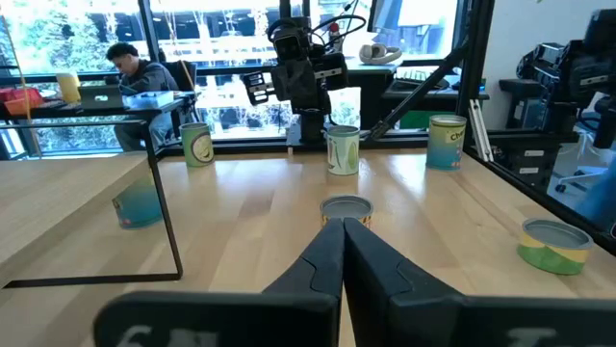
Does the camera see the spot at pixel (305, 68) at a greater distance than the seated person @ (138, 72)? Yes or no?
No
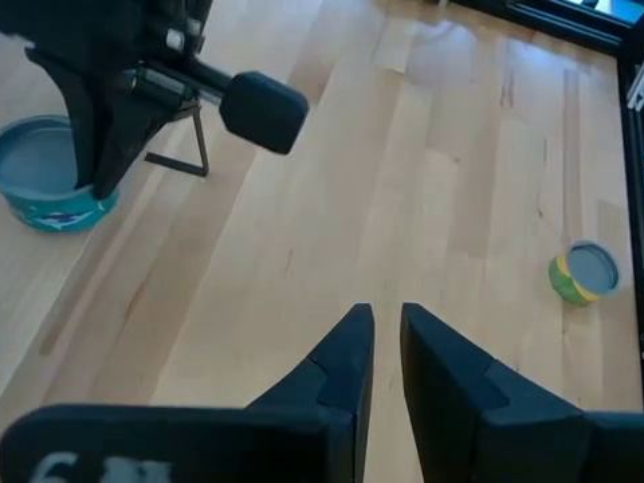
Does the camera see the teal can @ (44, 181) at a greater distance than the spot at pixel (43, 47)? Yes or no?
Yes
